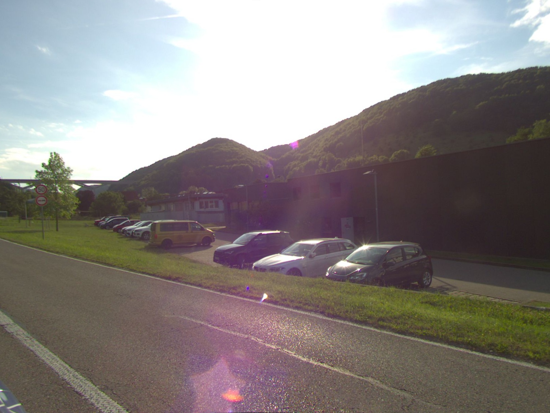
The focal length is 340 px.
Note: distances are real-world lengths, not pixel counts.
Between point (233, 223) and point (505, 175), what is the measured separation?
26.1m

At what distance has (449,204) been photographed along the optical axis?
20571mm

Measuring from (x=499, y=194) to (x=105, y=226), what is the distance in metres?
47.7

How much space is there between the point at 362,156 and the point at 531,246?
24161 mm

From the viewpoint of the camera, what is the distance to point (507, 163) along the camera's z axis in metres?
18.0

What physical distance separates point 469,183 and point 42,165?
37296mm

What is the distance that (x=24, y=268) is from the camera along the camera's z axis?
8689mm

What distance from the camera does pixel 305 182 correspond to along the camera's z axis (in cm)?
3131

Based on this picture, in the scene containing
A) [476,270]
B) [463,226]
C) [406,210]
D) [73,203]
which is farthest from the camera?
[73,203]

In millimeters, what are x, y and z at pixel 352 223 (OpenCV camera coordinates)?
(5944, 1237, 26629)

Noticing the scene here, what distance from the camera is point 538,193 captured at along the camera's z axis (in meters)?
17.0

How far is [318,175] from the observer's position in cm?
2967

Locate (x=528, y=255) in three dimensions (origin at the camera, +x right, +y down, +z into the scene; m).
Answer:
(12.39, 2.35, 17.45)

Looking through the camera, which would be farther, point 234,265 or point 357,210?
point 357,210

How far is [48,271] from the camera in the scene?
854 centimetres

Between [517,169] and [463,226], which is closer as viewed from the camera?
[517,169]

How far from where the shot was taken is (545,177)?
16.8m

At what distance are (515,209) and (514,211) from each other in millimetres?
162

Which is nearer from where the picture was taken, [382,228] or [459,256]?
[459,256]

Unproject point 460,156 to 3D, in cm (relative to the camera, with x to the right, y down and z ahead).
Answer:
(1042, -274, 1991)

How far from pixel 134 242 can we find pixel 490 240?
1009 inches

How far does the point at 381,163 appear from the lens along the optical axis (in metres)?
24.2

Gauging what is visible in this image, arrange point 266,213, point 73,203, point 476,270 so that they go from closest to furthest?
point 476,270 → point 266,213 → point 73,203
